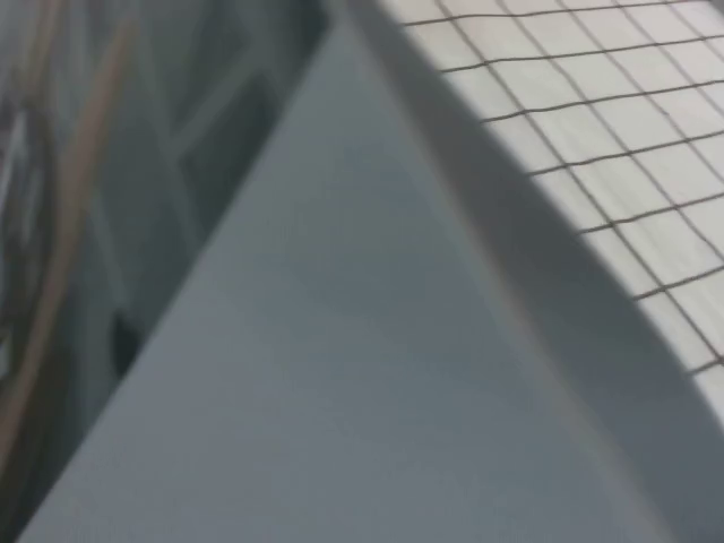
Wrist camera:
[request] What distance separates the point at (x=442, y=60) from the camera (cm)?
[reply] 43.5 centimetres
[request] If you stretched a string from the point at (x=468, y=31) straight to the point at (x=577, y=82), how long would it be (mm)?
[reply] 81 millimetres
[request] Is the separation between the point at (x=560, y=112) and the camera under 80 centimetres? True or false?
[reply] true
